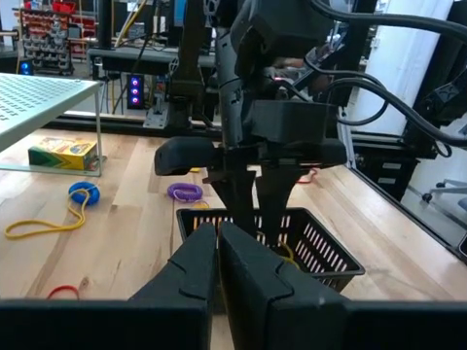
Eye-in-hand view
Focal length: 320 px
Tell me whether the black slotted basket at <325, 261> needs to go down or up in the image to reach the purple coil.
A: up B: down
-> A
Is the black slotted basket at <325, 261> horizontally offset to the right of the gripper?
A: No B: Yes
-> B
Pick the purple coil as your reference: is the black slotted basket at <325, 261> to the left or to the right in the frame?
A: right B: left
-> A
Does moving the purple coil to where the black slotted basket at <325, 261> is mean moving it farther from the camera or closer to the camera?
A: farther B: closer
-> B
